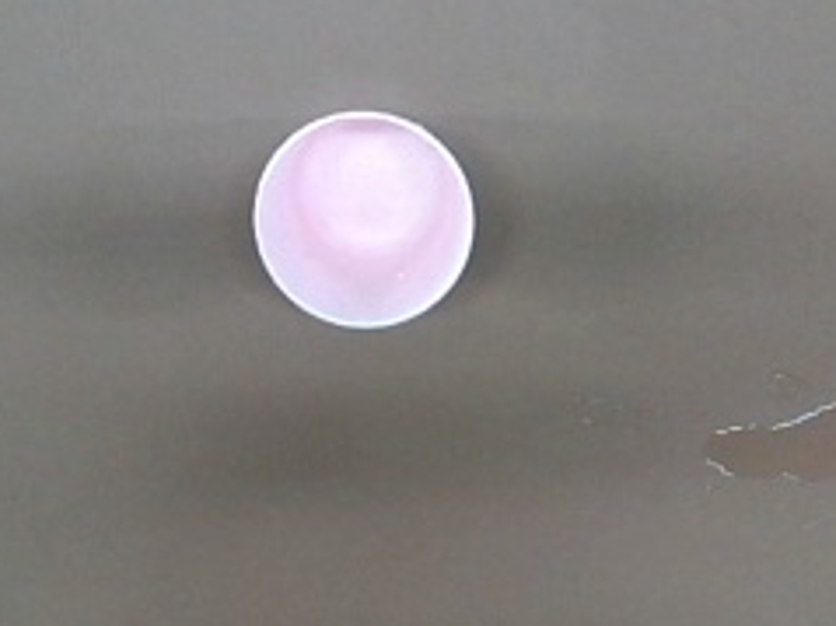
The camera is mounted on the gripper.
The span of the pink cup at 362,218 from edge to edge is 8 centimetres.
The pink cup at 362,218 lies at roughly 55 centimetres from the camera.
